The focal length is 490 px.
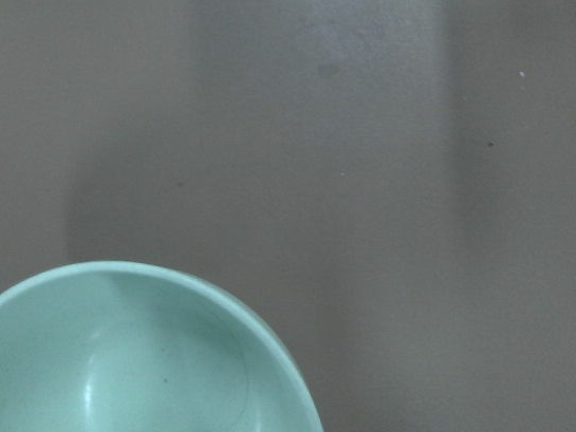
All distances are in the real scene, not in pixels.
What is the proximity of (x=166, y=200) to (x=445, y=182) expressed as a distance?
17.5 cm

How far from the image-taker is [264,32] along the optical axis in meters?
0.309

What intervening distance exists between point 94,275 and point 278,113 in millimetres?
160

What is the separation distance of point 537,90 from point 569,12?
50mm

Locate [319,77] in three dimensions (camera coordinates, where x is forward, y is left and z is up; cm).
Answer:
(30.5, -2.0, 8.7)

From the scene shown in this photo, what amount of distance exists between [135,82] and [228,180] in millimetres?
89

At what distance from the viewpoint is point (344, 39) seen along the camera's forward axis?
0.997ft

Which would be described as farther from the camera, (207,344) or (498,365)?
(498,365)

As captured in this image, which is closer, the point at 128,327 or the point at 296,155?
the point at 128,327

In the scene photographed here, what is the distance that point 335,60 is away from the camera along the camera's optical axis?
0.999ft

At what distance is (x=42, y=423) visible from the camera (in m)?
0.202

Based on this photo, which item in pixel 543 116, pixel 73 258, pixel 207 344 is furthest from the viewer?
pixel 73 258

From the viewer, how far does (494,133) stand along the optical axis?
0.295m

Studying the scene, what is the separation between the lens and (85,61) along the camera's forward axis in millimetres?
319

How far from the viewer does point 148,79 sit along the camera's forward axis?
1.033ft

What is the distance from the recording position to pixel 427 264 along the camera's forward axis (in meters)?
0.298

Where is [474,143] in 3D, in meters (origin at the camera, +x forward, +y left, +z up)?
(0.296, -0.112, 0.044)

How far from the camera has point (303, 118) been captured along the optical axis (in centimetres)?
30.6

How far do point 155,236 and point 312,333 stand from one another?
0.117m

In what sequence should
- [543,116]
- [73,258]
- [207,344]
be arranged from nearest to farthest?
[207,344]
[543,116]
[73,258]

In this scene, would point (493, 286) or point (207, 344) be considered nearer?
point (207, 344)

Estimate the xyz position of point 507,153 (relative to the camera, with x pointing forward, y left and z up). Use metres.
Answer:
(0.294, -0.132, 0.037)

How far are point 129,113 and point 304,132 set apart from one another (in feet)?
0.377
